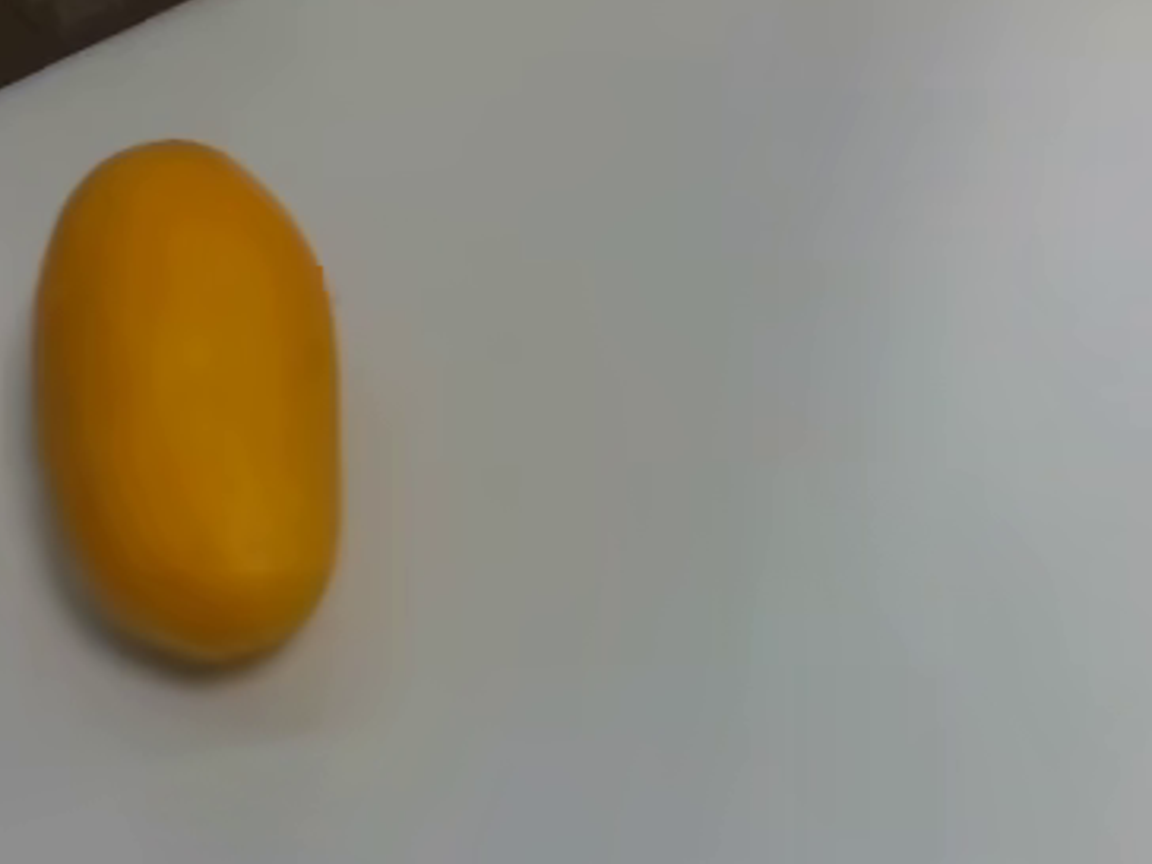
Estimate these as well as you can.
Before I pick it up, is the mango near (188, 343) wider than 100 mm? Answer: No.
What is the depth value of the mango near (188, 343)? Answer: About 37.7 cm.
